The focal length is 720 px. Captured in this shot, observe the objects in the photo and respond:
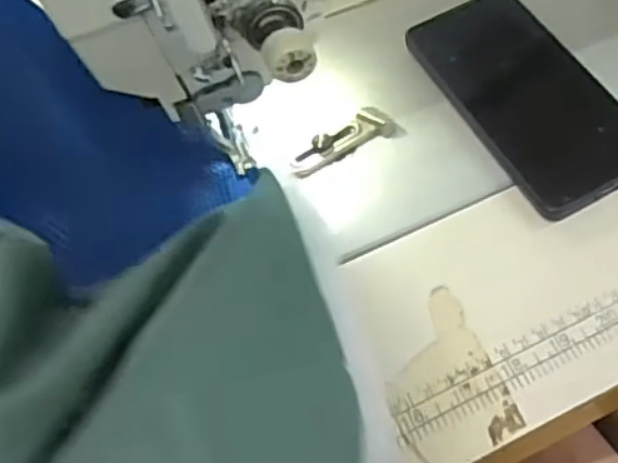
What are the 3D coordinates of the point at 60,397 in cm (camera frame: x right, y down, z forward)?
(-7.0, 4.8, 22.5)

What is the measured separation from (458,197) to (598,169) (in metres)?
0.077

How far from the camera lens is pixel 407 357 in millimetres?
339

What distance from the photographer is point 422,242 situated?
377 millimetres

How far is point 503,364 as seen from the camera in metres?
0.325

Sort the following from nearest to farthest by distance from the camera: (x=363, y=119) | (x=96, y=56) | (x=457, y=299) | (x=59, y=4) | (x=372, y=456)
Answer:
(x=372, y=456), (x=59, y=4), (x=96, y=56), (x=457, y=299), (x=363, y=119)

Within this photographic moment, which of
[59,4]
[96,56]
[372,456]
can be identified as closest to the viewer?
[372,456]

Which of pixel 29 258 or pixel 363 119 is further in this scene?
pixel 363 119

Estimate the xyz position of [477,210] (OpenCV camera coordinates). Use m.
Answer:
(0.091, -0.011, 0.377)

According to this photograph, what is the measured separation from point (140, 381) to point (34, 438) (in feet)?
0.128

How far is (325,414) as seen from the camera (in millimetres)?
251

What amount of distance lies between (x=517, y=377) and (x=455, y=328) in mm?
38

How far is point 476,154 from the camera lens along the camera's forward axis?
0.396 metres

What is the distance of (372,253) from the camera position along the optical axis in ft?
1.240

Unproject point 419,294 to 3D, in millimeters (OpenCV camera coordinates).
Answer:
(56, 32, 356)

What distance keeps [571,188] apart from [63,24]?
24.1cm

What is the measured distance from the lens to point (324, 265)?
0.311m

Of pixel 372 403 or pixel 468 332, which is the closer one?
pixel 372 403

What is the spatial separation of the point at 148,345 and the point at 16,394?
53 mm

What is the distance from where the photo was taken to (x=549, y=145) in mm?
370

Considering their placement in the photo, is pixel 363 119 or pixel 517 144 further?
pixel 363 119

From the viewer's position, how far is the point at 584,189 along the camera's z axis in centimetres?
35.3

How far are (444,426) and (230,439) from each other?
0.392 ft
